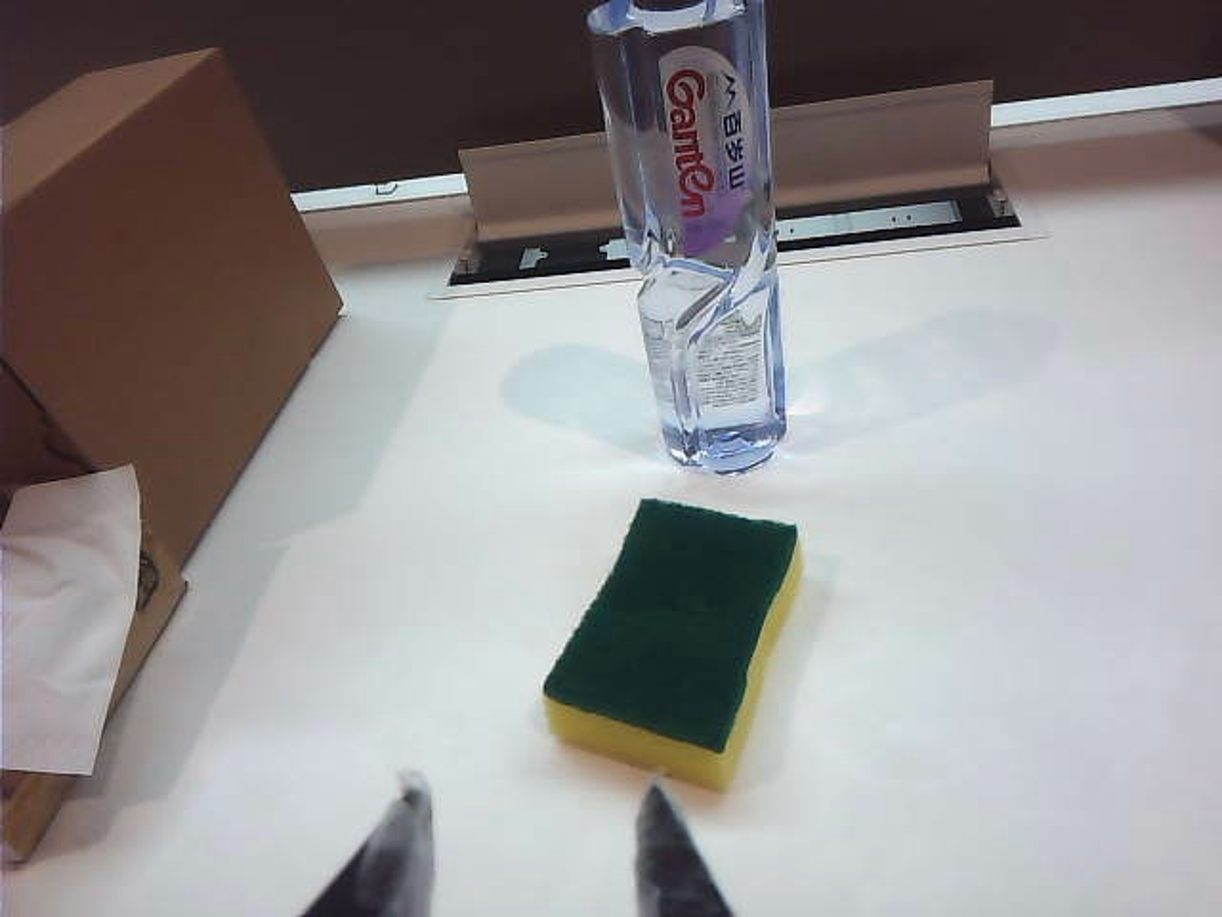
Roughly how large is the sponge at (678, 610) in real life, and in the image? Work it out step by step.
True size ≈ 10.4 cm
Edges: (628, 760), (712, 510)
Size in the image = √((712 - 628)² + (760 - 510)²) = 264 px
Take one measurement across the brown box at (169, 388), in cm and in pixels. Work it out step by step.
True size ≈ 29.6 cm
Edges: (169, 58), (169, 616)
Size in the image = 616 - 58 = 558 px
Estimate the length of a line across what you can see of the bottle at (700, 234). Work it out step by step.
True size ≈ 5.8 cm
Edges: (627, 239), (774, 230)
Size in the image = √((774 - 627)² + (239 - 230)²) = 147 px
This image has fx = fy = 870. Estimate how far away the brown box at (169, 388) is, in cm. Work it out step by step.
Depth = focal length · true size / size in the image = 870 · 29.6 / 558 = 46.2 cm
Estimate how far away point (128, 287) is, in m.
0.401
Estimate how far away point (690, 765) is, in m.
0.297
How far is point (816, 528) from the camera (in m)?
0.381
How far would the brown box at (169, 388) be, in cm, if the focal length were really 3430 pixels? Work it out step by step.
Depth = focal length · true size / size in the image = 3430 · 29.6 / 558 = 181.9 cm
